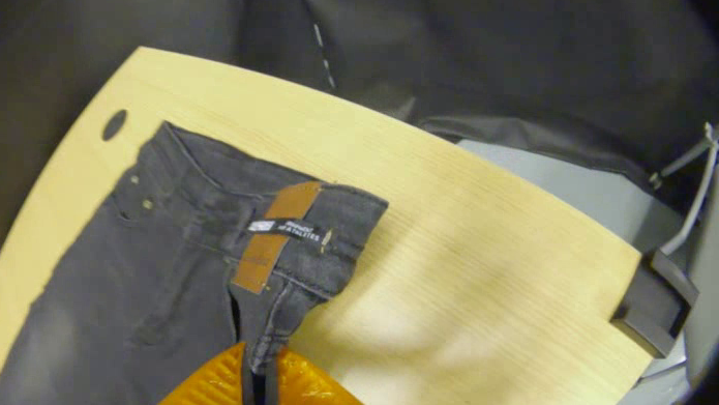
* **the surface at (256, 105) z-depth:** 273 millimetres
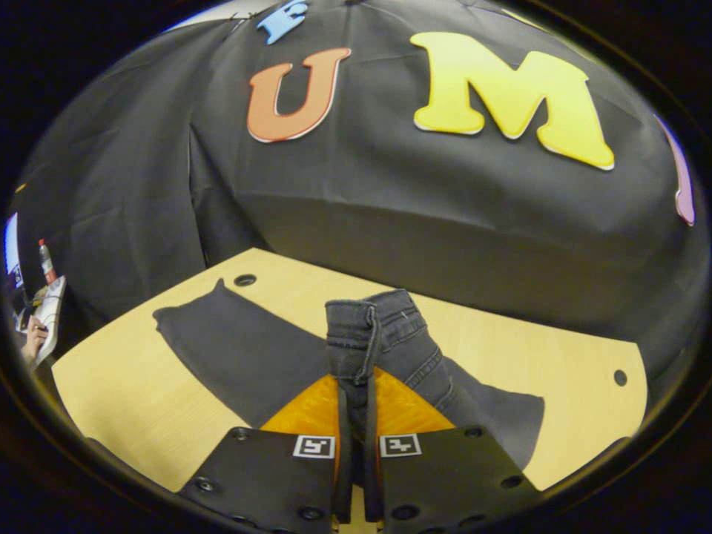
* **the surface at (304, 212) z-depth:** 584 millimetres
